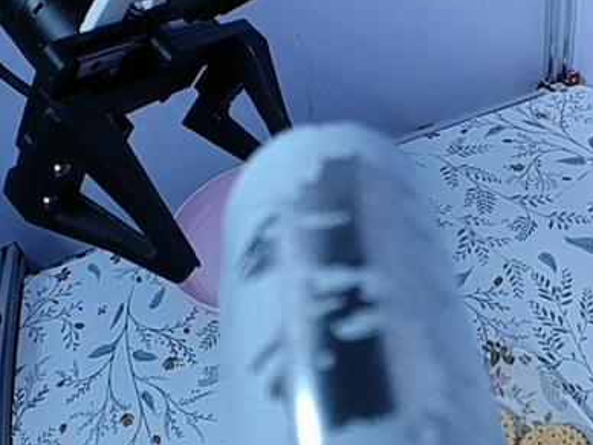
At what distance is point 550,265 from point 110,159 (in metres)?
0.342

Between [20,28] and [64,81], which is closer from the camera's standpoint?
[64,81]

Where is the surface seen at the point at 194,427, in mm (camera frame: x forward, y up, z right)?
(342, -143, -73)

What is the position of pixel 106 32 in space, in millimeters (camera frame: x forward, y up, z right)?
(193, 76, -78)

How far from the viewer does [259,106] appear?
0.262m

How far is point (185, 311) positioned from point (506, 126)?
15.13 inches

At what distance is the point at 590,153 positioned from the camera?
47.0 cm

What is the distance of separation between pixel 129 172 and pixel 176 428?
23.2cm

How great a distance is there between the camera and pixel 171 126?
1.749 ft

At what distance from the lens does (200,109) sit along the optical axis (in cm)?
27.7

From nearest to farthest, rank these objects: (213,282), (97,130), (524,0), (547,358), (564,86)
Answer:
(97,130)
(547,358)
(213,282)
(524,0)
(564,86)

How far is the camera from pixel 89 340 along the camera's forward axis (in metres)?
0.421

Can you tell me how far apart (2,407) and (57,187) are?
29.0 cm

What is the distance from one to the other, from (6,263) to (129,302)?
0.196 meters

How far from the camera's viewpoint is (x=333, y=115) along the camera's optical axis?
58.8cm

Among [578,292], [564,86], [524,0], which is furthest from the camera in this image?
[564,86]

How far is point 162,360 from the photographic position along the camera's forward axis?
0.392m

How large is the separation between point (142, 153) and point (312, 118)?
193mm

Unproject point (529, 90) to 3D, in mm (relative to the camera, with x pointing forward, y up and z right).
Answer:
(651, 181, 319)

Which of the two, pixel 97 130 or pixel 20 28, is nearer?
pixel 97 130

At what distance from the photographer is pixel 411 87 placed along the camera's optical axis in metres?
0.597

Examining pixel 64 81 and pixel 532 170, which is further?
pixel 532 170

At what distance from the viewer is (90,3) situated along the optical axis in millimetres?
208
